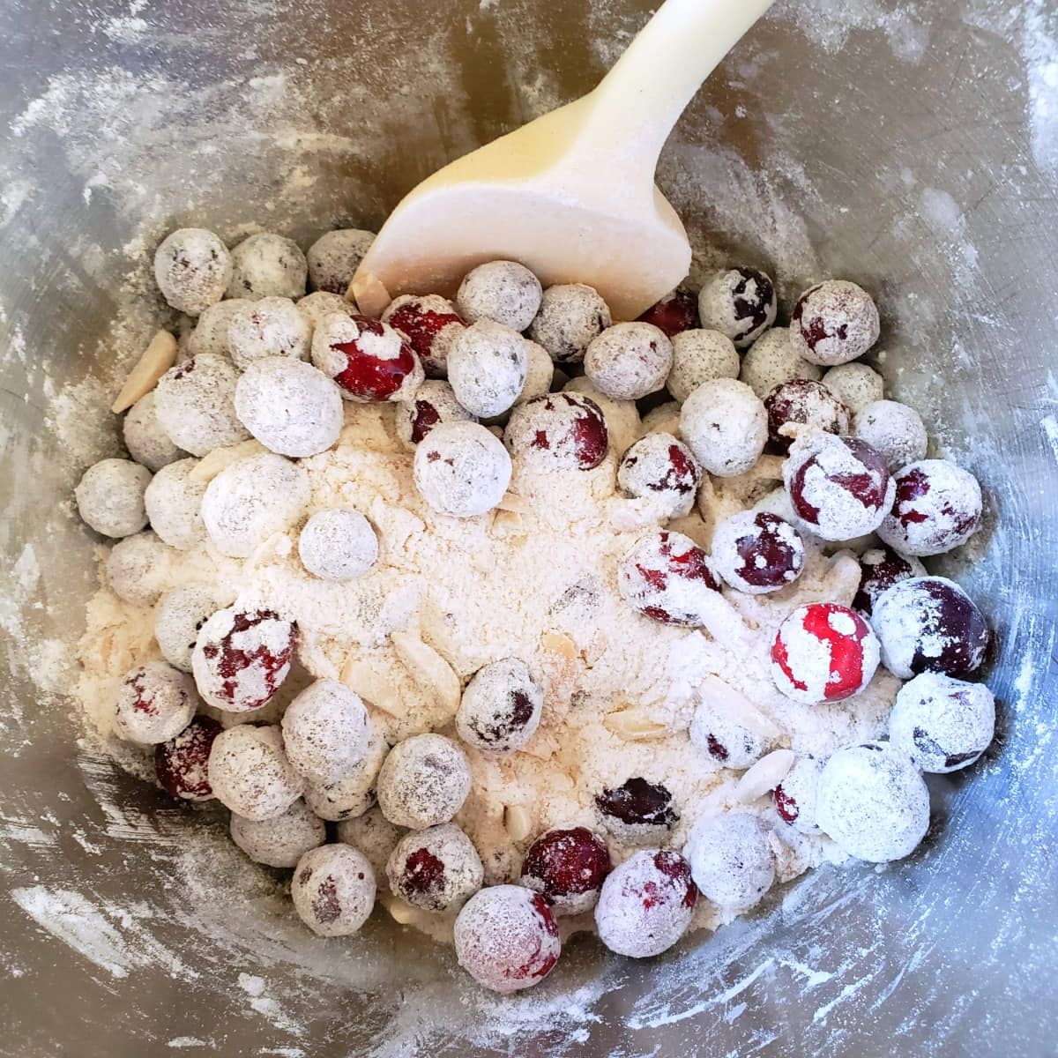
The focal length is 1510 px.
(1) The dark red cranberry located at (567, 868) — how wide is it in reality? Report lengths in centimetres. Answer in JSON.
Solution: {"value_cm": 1.6}
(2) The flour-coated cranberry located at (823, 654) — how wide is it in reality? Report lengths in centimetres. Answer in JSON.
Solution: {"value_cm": 1.8}
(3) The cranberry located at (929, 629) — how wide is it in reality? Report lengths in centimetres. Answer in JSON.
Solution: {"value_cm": 2.0}
